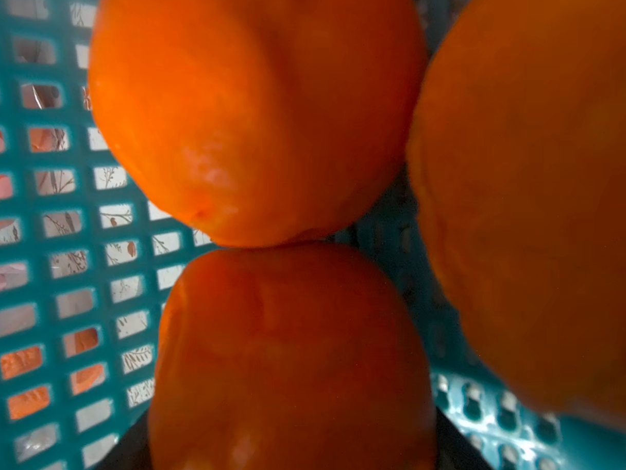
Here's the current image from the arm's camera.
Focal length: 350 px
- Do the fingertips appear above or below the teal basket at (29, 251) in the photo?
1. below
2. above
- 1.
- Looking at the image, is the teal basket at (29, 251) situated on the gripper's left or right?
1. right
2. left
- 2.
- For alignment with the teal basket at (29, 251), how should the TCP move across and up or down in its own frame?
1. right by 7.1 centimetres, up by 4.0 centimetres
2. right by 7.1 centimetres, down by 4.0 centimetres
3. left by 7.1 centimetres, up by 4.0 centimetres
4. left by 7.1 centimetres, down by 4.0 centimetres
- 3.
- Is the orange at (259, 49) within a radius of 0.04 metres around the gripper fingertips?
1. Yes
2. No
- 2.
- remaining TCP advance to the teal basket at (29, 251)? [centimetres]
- 1.5 centimetres
